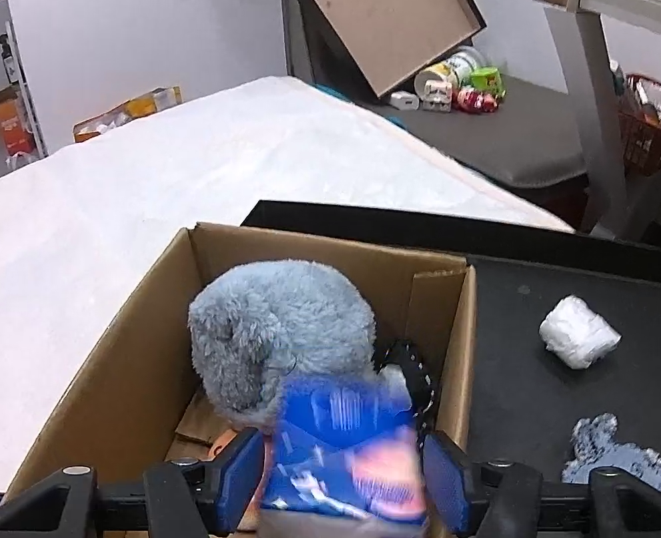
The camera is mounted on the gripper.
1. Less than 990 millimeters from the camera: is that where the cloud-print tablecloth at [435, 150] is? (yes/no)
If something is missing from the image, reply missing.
missing
